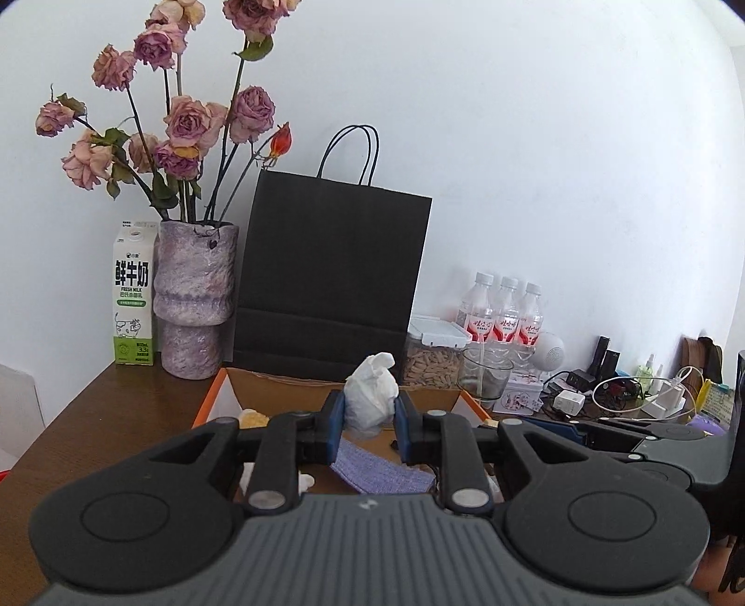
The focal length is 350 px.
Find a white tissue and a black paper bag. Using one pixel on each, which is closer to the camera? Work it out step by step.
White tissue: pixel (371, 390), depth ~ 12.8 cm
Black paper bag: pixel (332, 257), depth ~ 48.4 cm
Depths: 12.8 < 48.4
Closer to the camera: white tissue
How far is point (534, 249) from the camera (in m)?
0.652
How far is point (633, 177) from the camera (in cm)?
65.3
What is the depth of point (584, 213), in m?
0.651
